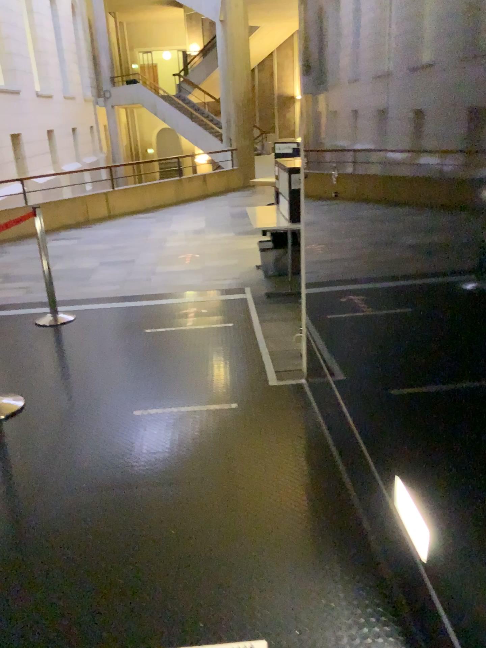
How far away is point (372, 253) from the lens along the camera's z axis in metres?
1.77

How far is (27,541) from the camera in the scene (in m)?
2.04

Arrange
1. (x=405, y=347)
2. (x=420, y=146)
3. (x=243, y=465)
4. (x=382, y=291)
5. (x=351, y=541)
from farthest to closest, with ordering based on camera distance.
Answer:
(x=243, y=465) → (x=351, y=541) → (x=382, y=291) → (x=405, y=347) → (x=420, y=146)

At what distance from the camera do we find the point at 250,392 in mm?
3238

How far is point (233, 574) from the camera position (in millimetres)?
1832

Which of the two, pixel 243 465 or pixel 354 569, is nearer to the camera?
pixel 354 569

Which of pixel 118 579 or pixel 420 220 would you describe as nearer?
pixel 420 220

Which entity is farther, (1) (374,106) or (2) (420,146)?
(1) (374,106)

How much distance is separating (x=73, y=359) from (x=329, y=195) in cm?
243

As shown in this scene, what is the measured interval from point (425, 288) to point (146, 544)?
140cm

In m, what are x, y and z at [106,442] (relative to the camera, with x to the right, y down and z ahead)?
(-0.68, 0.63, 2.71)

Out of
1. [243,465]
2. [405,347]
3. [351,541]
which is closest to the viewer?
[405,347]

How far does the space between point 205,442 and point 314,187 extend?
4.39 ft

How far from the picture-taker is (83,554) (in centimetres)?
197

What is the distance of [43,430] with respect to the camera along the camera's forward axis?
2.87 meters

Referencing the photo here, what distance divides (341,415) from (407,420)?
0.90 metres

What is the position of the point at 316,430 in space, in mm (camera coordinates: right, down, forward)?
(382, 582, 2762)

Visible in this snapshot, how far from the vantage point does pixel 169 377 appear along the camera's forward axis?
3.50m

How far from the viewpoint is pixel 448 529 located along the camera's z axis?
1.24 metres

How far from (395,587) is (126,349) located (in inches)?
108

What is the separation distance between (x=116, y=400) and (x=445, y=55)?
263 centimetres

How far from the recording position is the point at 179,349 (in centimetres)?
397

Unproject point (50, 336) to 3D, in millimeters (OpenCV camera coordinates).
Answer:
(-1563, 162, 4402)
